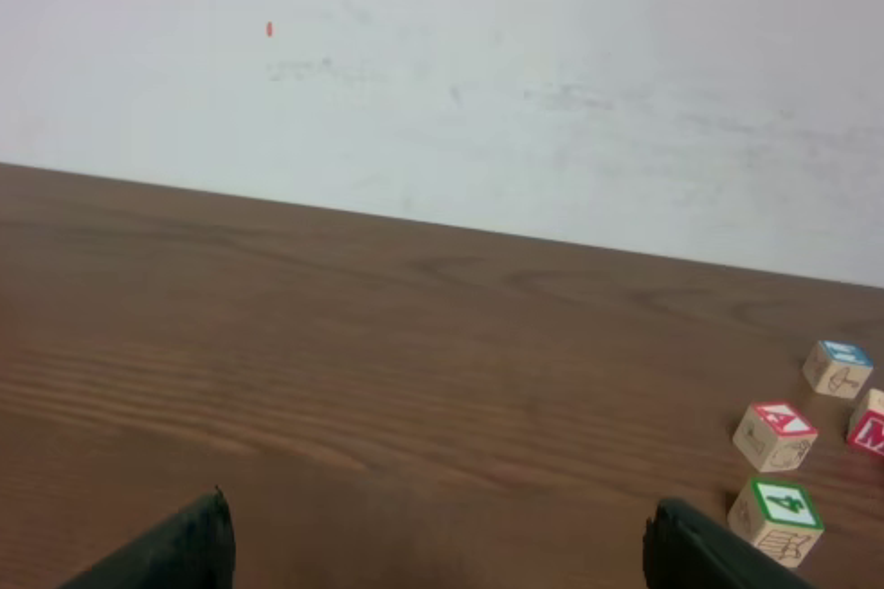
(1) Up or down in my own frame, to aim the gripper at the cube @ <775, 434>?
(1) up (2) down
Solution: (2) down
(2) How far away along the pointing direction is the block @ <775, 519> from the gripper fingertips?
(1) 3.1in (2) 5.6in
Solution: (2) 5.6in
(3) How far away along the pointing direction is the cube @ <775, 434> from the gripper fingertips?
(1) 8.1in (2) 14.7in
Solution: (1) 8.1in
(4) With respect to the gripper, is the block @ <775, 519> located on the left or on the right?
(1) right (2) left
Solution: (1) right
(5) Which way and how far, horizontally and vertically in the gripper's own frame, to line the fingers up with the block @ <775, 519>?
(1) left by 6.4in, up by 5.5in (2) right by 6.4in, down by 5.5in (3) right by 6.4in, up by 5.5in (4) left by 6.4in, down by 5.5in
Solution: (2) right by 6.4in, down by 5.5in
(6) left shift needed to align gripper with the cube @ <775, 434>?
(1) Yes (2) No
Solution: (2) No
